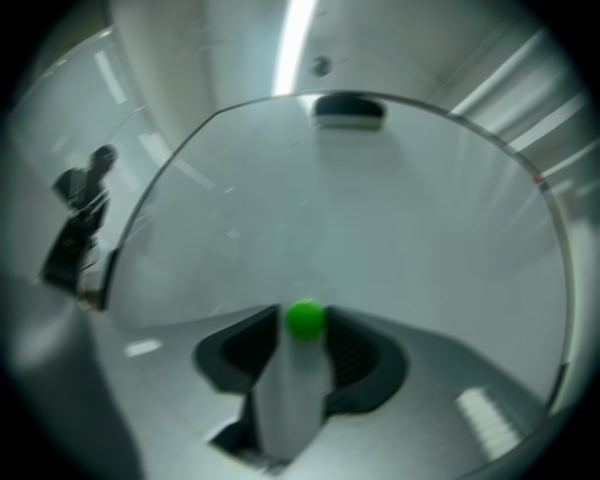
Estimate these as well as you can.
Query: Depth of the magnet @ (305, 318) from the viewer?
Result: 10.7 cm
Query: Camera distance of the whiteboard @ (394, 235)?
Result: 11.8 cm
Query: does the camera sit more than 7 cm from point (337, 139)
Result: Yes
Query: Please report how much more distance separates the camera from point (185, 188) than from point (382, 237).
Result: 9.5 cm
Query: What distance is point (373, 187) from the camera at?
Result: 14.1 cm
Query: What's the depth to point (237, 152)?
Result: 21.8 cm
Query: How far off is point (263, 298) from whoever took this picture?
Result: 11.9 cm
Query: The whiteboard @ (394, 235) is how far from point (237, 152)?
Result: 27.0 cm
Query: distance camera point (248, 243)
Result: 14.3 cm
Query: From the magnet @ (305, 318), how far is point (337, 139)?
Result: 23.2 cm
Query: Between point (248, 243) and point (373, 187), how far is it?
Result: 14.7 cm
